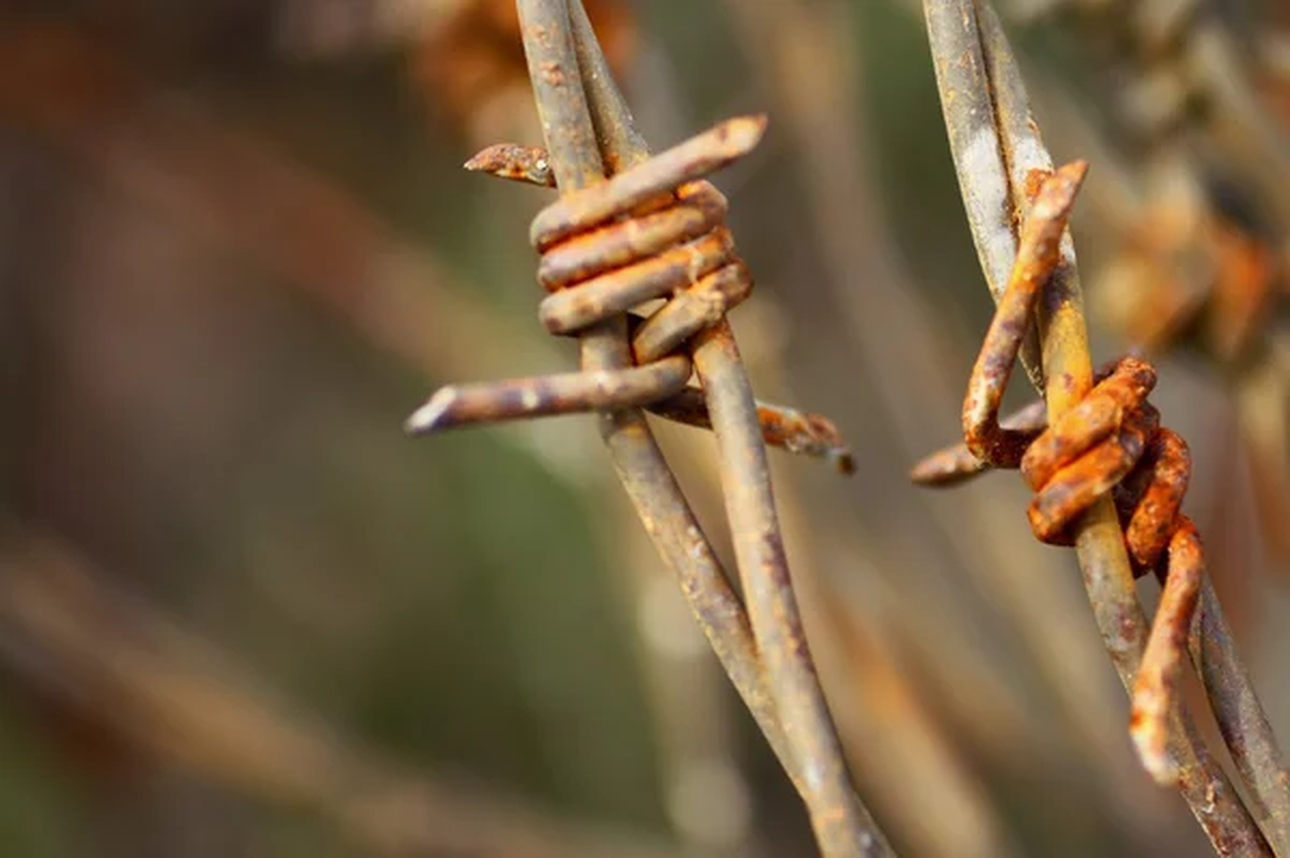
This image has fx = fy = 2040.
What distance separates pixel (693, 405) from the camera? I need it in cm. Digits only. 10.9
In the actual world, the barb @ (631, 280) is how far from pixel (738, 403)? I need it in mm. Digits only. 8
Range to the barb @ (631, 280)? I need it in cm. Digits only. 10.5
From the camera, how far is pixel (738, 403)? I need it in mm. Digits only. 106
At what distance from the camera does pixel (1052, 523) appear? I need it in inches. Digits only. 4.1
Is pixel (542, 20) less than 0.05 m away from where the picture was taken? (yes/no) no
